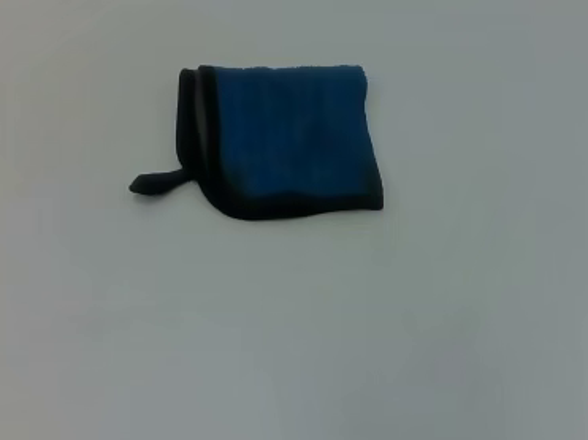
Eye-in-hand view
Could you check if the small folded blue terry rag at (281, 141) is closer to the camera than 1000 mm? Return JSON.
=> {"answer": true}
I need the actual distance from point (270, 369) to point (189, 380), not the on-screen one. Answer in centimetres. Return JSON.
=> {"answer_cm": 4.3}
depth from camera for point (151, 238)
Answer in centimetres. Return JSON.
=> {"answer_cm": 56.1}
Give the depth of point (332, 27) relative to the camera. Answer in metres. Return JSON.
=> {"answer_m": 0.660}
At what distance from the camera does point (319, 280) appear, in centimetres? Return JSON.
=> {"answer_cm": 54.5}
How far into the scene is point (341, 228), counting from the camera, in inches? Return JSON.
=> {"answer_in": 22.3}
